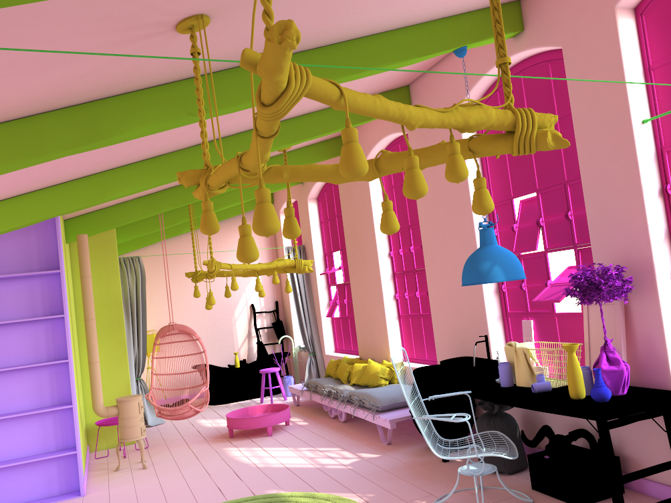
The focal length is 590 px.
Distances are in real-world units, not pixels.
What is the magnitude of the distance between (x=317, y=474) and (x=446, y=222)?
9.85ft

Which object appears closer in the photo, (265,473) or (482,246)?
(482,246)

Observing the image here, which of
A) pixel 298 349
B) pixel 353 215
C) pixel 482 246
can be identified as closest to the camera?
pixel 482 246

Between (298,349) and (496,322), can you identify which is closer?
(496,322)

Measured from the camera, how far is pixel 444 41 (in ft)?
16.0

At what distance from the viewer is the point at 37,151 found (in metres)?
3.67

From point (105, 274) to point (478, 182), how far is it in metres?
6.95

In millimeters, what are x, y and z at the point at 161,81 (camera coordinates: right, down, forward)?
(-1156, -1127, 3945)

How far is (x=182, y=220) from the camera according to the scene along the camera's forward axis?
391 inches

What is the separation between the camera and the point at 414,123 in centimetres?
234

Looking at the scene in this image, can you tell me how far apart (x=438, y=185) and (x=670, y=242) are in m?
2.80

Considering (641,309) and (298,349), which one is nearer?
(641,309)

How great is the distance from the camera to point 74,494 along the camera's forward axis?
6.14 m

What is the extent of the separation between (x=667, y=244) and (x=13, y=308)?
20.1ft

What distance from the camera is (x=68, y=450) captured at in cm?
617

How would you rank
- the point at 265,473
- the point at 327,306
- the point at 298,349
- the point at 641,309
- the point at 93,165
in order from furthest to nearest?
1. the point at 298,349
2. the point at 327,306
3. the point at 265,473
4. the point at 93,165
5. the point at 641,309

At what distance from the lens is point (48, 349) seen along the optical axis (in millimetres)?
6299

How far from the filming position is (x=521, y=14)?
17.1 ft

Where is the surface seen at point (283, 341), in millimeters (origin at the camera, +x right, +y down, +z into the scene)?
(-1096, 1873, 12373)

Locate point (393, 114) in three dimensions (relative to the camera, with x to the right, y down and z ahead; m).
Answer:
(0.22, -0.52, 2.25)

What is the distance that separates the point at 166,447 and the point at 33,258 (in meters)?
3.09

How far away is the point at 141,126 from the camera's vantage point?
392 centimetres

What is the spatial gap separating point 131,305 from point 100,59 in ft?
23.3
